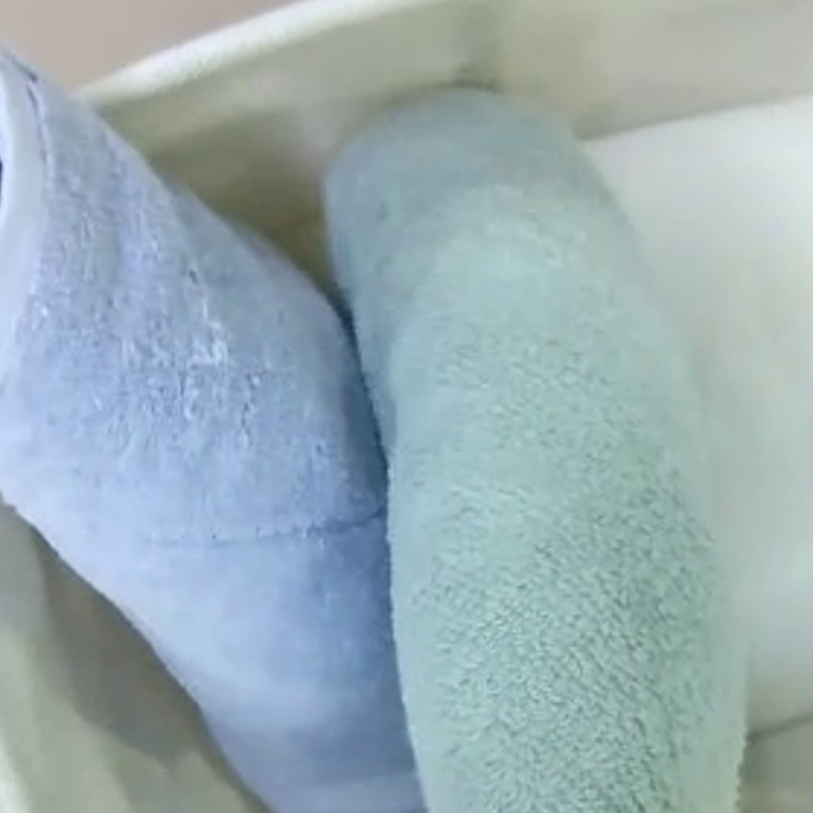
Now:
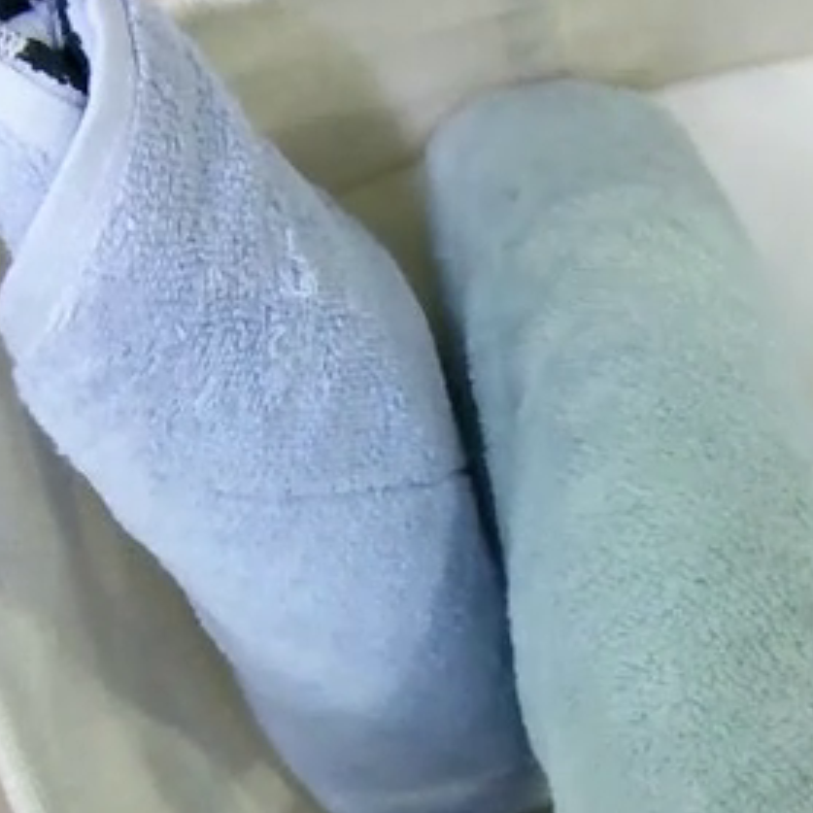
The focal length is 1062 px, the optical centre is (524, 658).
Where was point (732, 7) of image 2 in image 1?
[676, 61]
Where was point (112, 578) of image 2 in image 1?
[84, 598]
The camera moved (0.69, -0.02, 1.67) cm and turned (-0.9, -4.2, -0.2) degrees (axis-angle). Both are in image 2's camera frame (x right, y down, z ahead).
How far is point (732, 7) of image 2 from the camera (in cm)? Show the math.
Match in image 1: (676, 61)
Lens distortion: too large to triangulate
Depth by eye ≈ 22.5 cm
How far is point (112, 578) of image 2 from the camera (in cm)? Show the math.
Match in image 1: (84, 598)
Lens distortion: too large to triangulate
Depth by eye ≈ 23.8 cm
